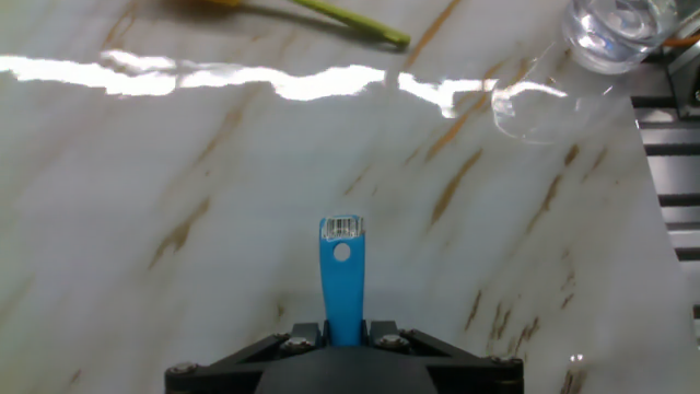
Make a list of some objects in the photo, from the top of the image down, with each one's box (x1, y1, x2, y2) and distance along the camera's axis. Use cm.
- clear glass: [562, 0, 679, 74]; 35.8 cm
- clear glass: [491, 39, 628, 144]; 36.7 cm

